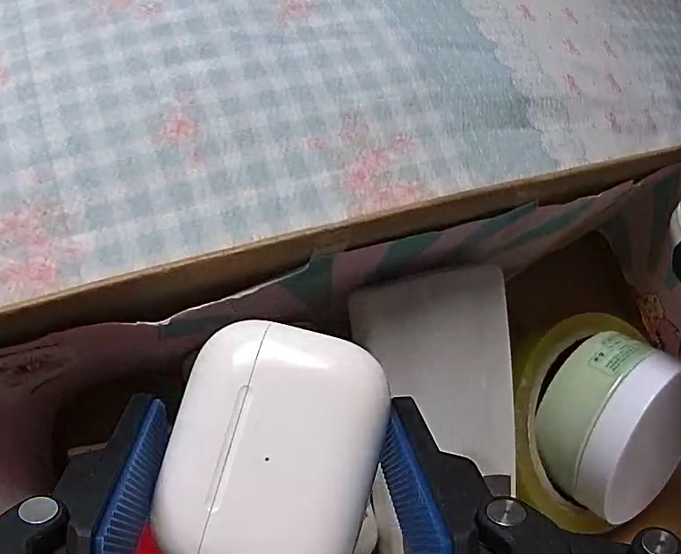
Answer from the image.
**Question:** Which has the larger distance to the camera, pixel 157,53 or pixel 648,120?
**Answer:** pixel 648,120

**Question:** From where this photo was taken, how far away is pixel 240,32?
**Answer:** 26.1 cm

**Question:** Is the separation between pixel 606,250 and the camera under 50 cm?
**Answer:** yes

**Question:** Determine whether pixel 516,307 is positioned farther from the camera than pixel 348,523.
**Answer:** yes

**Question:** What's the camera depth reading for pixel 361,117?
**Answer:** 26.8 cm

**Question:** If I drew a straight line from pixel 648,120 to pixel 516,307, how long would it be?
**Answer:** 27.3 cm

